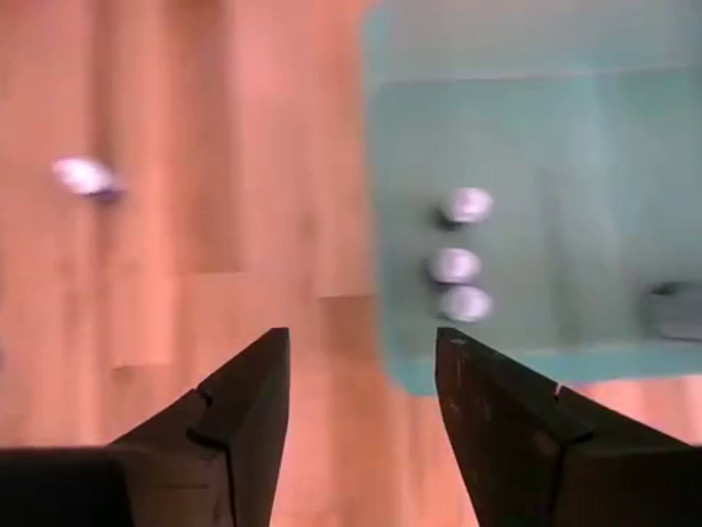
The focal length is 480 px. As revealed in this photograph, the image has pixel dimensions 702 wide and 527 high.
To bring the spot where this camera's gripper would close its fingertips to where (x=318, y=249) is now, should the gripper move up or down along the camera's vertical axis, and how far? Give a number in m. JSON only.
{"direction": "up", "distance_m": 0.027}

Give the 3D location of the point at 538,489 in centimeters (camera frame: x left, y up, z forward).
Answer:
(-2.5, -3.1, 6.6)

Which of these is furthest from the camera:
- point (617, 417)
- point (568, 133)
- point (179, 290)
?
point (568, 133)

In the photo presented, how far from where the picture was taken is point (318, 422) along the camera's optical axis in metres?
0.268

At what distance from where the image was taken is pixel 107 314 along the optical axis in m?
0.264

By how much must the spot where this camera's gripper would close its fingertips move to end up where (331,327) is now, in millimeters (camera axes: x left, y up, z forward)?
(15, -18, 163)

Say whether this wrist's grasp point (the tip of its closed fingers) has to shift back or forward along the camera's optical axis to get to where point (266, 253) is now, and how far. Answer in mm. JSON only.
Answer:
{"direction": "forward", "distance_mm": 165}

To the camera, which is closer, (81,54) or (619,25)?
(81,54)

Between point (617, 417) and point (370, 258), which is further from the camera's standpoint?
point (370, 258)

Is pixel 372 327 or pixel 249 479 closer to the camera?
pixel 249 479

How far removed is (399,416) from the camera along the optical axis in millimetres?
271

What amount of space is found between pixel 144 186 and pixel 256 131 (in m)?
0.075

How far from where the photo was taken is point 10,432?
0.252 metres

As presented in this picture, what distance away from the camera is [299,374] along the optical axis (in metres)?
0.269

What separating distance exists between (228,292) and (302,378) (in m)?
0.065

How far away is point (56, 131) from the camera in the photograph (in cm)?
27.4

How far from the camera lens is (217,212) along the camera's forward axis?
275 millimetres

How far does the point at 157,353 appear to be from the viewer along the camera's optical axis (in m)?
0.264

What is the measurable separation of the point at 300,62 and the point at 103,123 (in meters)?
0.126

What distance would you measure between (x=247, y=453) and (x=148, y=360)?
22.4 cm

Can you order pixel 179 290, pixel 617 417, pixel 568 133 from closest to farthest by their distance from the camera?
pixel 617 417 → pixel 179 290 → pixel 568 133

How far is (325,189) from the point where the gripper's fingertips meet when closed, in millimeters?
184

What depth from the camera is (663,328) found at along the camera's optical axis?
0.894ft

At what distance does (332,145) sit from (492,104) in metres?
0.101

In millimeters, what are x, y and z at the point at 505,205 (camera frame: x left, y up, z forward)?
(-91, 34, 288)

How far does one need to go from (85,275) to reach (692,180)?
1.203 feet

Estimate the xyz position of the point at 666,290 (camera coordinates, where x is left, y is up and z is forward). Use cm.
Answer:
(-17.8, -1.5, 27.9)
